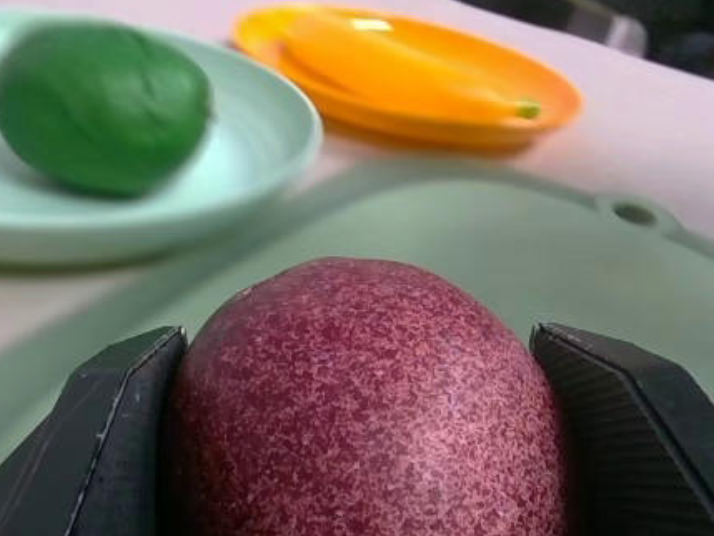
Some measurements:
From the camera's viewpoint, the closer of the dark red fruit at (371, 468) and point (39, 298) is the dark red fruit at (371, 468).
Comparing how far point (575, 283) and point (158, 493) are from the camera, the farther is point (575, 283).
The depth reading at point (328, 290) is 8.8 centimeters.
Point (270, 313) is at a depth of 8.5 centimeters.
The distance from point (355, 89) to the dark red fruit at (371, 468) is 29.5 centimeters.
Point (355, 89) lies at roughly 34.2 centimeters from the camera.
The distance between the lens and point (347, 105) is 31.2 centimeters.
